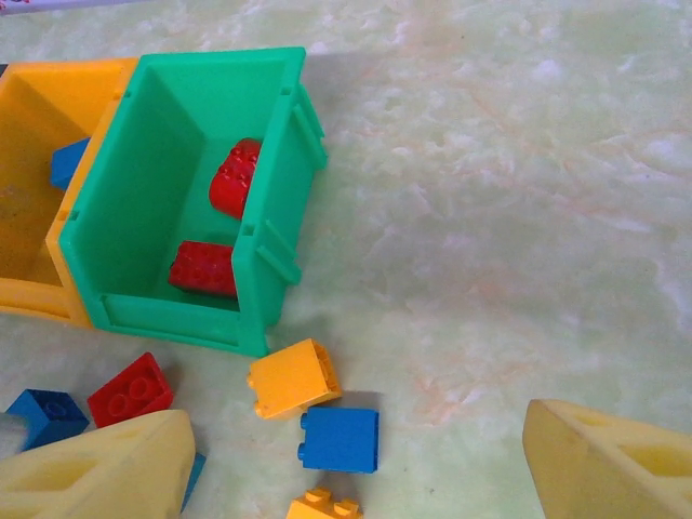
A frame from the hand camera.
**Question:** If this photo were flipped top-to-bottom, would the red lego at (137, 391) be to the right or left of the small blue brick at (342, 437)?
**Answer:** left

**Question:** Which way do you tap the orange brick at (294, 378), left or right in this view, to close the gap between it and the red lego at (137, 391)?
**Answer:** left

